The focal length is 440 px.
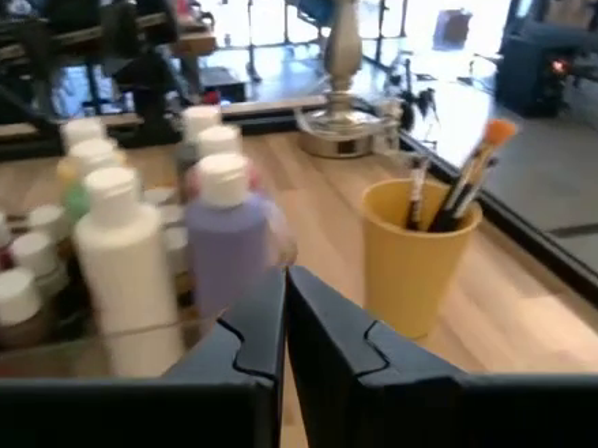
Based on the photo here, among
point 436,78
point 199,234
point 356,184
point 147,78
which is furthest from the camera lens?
point 436,78

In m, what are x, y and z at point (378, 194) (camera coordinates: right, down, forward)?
(0.060, -0.023, 0.348)

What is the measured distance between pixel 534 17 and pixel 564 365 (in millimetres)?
4067

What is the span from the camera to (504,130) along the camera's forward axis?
311 millimetres

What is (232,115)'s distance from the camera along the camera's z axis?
0.770 m

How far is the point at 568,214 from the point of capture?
2210mm

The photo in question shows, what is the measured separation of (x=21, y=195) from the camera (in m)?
0.550

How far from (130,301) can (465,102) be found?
3.758 meters

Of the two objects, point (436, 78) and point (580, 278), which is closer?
point (580, 278)

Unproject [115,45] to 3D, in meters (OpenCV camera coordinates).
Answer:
(-0.176, -0.171, 0.400)

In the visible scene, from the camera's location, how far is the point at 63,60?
0.416 m

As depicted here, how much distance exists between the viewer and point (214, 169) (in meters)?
0.230

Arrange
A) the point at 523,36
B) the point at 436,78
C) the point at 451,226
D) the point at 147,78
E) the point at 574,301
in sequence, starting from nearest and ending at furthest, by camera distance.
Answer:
the point at 451,226
the point at 574,301
the point at 147,78
the point at 523,36
the point at 436,78

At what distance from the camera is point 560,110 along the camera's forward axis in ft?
11.247

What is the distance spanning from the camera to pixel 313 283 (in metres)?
0.094

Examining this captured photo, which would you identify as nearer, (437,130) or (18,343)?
(18,343)

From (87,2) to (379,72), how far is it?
3.987 m

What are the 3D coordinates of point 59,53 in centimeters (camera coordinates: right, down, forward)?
(-24.1, -17.1, 41.2)

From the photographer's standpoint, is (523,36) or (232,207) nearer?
(232,207)

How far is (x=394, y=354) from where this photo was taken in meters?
0.066

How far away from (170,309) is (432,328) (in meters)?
0.214

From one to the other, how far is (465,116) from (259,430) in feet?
11.811

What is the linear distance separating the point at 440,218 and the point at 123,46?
1.087ft
